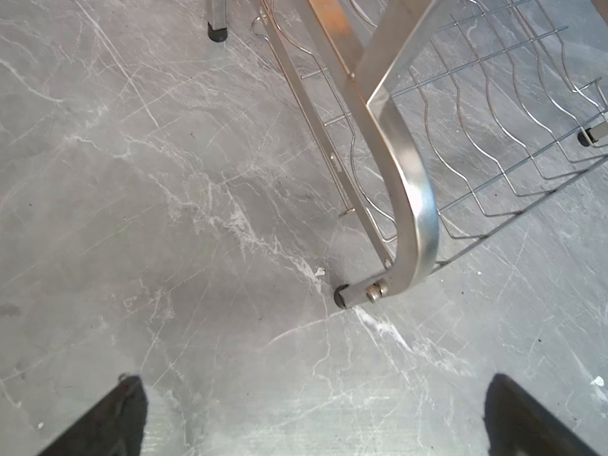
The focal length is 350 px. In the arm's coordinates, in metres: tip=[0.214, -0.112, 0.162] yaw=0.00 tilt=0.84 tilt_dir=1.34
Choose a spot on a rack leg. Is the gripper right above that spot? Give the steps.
Rack leg: pixel (217, 28)
Where the gripper would land: (255, 359)
Gap right in the image: about -0.045 m
Gap up in the image: about 0.233 m
Image right, in the arm's axes = (cos(yaw), sin(yaw)) = (cos(0.00), sin(0.00)) = (1.000, 0.000)
Image up, in the arm's axes = (-sin(yaw), cos(yaw)) = (0.000, 1.000)
Move = gap right * image right + gap up * image up = -0.045 * (1.000, 0.000) + 0.233 * (0.000, 1.000) = (-0.045, 0.233) m
Goal = tip + move = (0.214, -0.112) + (-0.045, 0.233) = (0.169, 0.121) m
Length of the move = sqrt((-0.045)^2 + 0.233^2) = 0.237 m
Lined up (within 0.02 m)? 0.237 >= 0.02, so no
